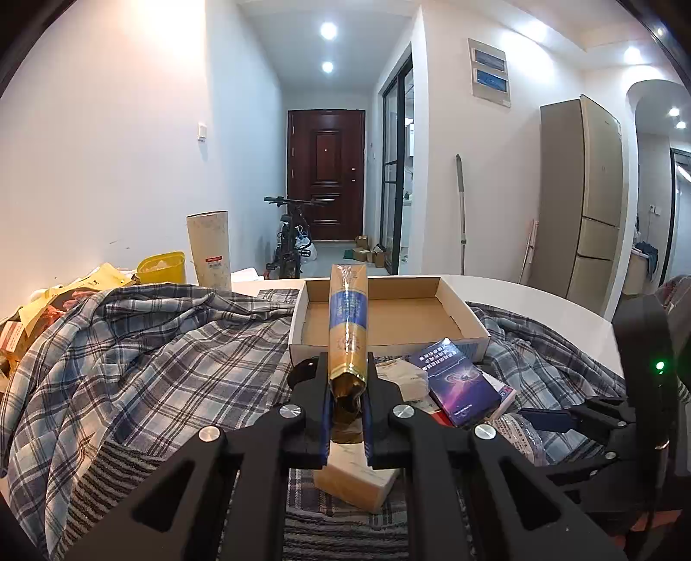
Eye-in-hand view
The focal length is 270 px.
Q: distance camera the spot at x=534, y=238
Use m. Just the number.
A: 1.56
Q: How far is the spot at x=261, y=206 located from the spot at x=541, y=307 (m)? Just the number.
A: 2.53
Q: How far back from the lens is the spot at x=261, y=206 (m)? Just the number.
A: 2.47
